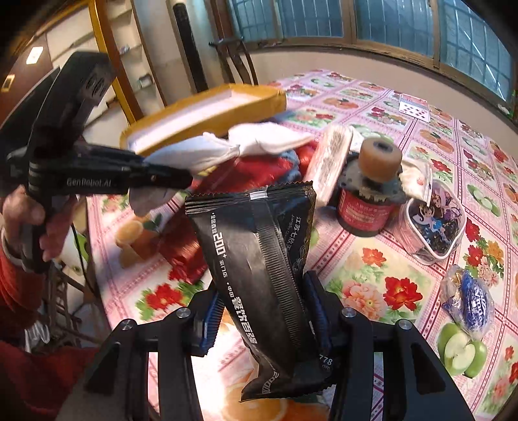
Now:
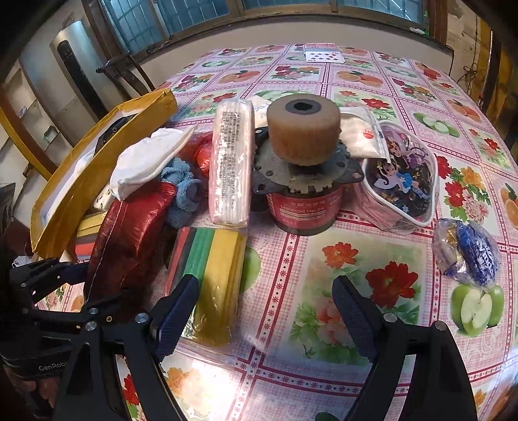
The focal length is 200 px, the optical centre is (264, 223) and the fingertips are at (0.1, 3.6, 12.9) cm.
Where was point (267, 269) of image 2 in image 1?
[321, 246]
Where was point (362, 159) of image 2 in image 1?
[410, 198]
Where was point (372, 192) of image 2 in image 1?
[409, 221]
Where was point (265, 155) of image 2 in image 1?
[350, 169]
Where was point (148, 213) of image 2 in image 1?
[264, 174]
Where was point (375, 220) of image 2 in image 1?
[405, 243]
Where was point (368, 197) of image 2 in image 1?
[405, 223]
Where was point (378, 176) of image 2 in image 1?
[417, 213]
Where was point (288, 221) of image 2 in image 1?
[348, 217]
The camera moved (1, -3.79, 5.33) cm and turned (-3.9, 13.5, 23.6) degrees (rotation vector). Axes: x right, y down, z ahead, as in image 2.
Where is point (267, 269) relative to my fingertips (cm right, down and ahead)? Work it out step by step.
Same point in image 1: (321, 246)
Lens distortion: small
Corrected for the turn = (321, 246) rotated by (3.9, -13.5, -23.6) degrees = (275, 218)
Disparity in y = 218 - 269 = -51 px
Pixels from centre = 218 - 223 = -5 px
Depth = (focal length · move down - pixels from centre · move ahead) / disparity = (200 · (-3.79) - (-5) · 5.33) / (-51) = (-758 - (-26.65)) / (-51) = -731.35 / (-51) = 14.3 cm
Right of the camera = (x - centre x) · depth / focal length = (267 - 264) · 14.3 / 200 = 0.2 cm
Down from the camera = (y - centre y) · depth / focal length = (269 - 223) · 14.3 / 200 = 3.3 cm
Offset = (right, down, depth) - fingertips = (0.2, 3.3, 14.3) - (0.1, 3.6, 12.9) = (0.1, -0.3, 1.4) cm
Between the fingers? maybe
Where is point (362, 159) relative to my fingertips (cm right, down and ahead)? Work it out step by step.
Same point in image 1: (410, 198)
Lens distortion: too large to triangulate
Depth by eye ≈ 12.7 cm
Right of the camera ≈ 7.2 cm
Down from the camera ≈ -4.6 cm
Offset = (right, down, depth) - fingertips = (7.2, -4.6, 12.7) - (0.1, 3.6, 12.9) = (7.1, -8.2, -0.2) cm
Between the fingers? no
